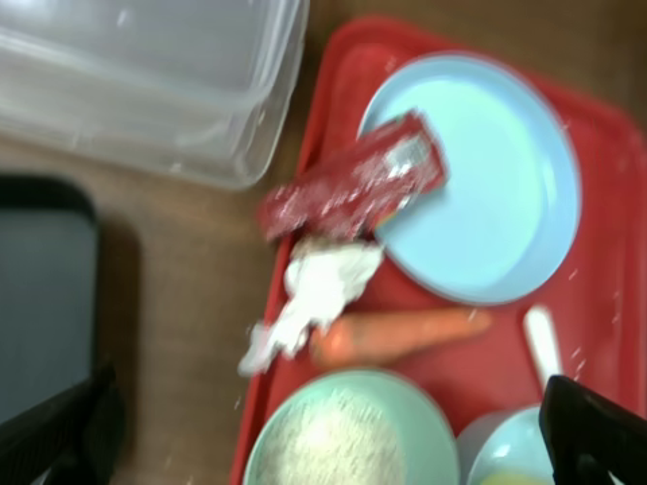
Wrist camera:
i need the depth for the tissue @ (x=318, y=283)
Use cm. 24.8 cm.
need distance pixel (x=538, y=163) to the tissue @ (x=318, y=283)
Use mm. 221 mm.
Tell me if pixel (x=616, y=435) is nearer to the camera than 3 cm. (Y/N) N.
